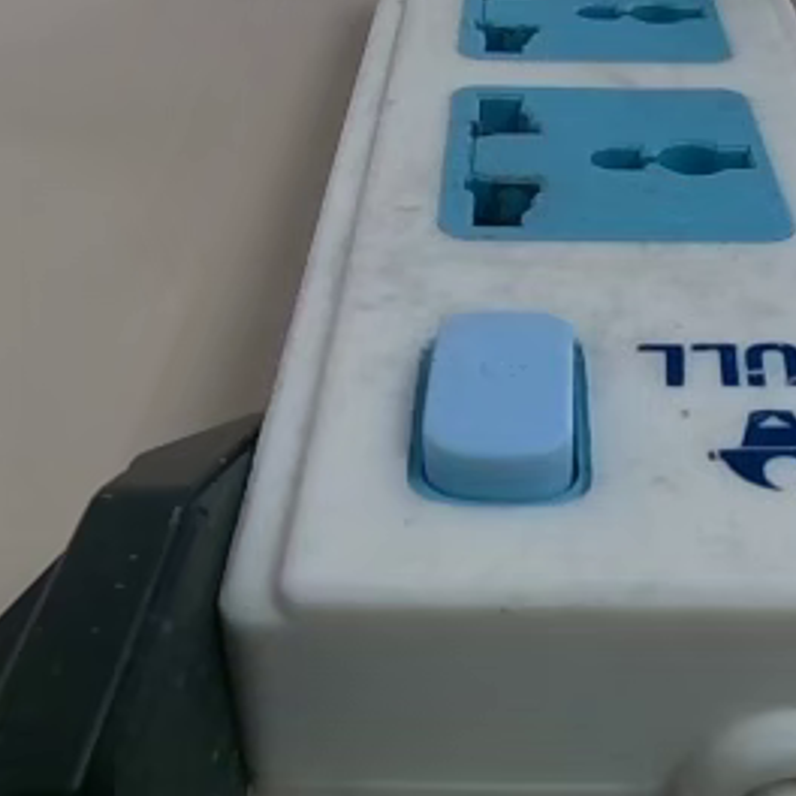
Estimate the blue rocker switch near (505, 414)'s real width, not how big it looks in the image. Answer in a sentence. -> The true width of the blue rocker switch near (505, 414) is 1 cm.
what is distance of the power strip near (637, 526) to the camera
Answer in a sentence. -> The depth of the power strip near (637, 526) is 8 cm.
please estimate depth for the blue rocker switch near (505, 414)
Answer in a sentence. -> In this image, the depth of the blue rocker switch near (505, 414) is roughly 8 cm.
